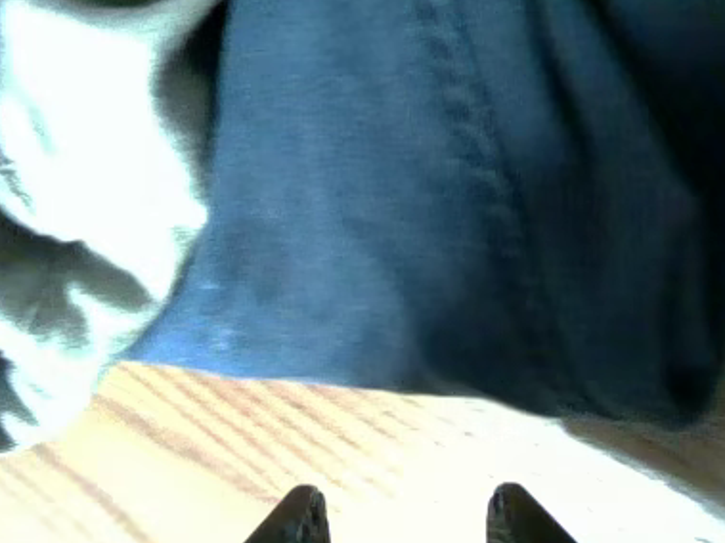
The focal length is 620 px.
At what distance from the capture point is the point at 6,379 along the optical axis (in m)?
0.095

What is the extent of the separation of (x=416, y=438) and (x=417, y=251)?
0.222 ft

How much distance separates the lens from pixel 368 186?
2.75 inches

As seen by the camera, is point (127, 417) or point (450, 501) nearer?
point (450, 501)

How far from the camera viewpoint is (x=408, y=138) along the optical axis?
0.215ft

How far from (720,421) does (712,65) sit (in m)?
0.059

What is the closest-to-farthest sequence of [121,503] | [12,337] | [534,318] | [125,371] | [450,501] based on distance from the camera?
[534,318]
[12,337]
[450,501]
[125,371]
[121,503]

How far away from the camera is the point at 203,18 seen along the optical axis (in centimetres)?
7.3

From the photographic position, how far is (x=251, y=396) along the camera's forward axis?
0.155 m

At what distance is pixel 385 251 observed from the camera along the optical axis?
0.072 metres

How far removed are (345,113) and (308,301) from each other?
25 mm

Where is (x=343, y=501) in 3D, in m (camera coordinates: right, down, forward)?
(-0.004, 0.054, 0.144)

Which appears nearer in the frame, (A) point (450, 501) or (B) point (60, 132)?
(B) point (60, 132)

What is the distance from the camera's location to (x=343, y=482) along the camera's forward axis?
0.468 feet

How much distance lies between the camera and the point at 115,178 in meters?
0.080

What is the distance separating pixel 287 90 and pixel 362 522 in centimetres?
10.6

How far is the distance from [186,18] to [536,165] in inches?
1.64

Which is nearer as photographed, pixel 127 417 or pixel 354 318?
pixel 354 318

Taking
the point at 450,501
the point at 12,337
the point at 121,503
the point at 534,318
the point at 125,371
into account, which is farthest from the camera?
the point at 121,503

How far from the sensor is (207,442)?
0.560ft

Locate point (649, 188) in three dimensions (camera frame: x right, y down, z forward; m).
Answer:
(0.027, -0.008, 0.056)

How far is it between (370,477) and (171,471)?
0.252ft

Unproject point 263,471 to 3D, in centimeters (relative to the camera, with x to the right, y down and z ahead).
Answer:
(-2.5, 5.1, 15.9)
